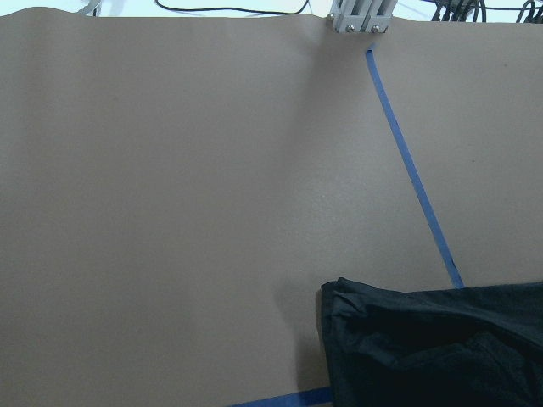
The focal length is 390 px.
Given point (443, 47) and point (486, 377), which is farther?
point (443, 47)

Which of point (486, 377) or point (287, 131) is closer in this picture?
point (486, 377)

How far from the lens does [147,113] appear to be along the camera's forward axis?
14.87 inches

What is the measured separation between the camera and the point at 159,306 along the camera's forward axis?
0.974 feet

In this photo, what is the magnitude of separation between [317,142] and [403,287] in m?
0.159

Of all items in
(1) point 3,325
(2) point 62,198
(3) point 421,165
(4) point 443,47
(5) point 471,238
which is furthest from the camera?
(4) point 443,47

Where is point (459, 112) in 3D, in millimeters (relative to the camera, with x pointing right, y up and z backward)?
(209, 104, -439)

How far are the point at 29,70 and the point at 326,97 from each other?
0.295 m

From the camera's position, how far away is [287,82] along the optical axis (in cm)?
42.2

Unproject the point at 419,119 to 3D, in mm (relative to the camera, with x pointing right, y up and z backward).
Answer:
(159, 92, -425)

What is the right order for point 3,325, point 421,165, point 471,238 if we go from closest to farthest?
point 3,325 < point 471,238 < point 421,165

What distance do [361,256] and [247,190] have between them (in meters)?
0.116

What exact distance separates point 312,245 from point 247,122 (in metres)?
0.140

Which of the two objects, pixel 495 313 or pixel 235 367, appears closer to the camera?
pixel 235 367

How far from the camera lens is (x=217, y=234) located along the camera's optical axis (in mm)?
331

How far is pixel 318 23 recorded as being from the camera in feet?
1.543

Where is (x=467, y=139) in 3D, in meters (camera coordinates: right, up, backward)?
(0.209, 0.071, -0.422)

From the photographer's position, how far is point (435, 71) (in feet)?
1.523

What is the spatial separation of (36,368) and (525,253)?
41.4 cm

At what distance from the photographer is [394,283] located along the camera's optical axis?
0.334 meters

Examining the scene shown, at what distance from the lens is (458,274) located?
347 millimetres

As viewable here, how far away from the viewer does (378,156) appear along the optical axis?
15.49 inches

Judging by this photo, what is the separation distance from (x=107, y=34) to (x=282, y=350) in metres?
0.363
